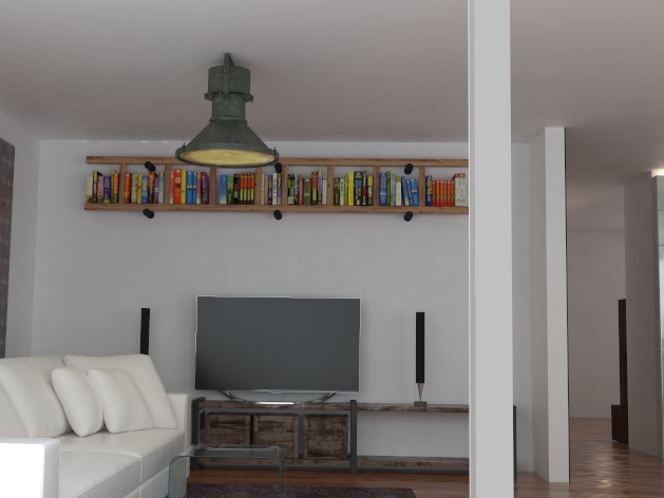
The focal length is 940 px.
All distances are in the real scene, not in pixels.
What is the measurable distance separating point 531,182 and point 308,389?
233 centimetres

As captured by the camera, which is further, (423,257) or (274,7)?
(423,257)

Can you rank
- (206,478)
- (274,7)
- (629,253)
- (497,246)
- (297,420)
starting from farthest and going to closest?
(629,253)
(297,420)
(206,478)
(274,7)
(497,246)

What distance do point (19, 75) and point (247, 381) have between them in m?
2.77

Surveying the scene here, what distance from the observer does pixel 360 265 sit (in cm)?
725

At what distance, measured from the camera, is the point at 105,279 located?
725 centimetres

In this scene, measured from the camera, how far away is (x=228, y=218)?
729 cm

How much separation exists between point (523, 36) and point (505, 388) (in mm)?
3002

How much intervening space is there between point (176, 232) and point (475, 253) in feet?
17.3

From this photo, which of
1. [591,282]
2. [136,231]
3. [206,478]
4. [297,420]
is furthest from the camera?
[591,282]

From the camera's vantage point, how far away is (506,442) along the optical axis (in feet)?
7.26

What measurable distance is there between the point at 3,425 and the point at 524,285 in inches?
170

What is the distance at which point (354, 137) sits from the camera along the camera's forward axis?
7193mm

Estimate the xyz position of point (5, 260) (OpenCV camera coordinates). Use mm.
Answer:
(-2320, 79, 6579)

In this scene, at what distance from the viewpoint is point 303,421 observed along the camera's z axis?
22.5 feet

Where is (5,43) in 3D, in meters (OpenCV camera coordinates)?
(-1.75, -1.10, 4.96)

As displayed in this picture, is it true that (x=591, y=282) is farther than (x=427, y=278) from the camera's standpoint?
Yes

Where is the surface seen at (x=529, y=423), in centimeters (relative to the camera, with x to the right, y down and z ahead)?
(149, 132, 713)

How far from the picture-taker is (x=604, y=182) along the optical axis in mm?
9035

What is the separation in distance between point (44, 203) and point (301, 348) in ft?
7.67

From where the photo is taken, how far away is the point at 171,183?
7.15 meters

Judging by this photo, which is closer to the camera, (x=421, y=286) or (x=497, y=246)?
(x=497, y=246)

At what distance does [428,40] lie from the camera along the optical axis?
16.0 feet
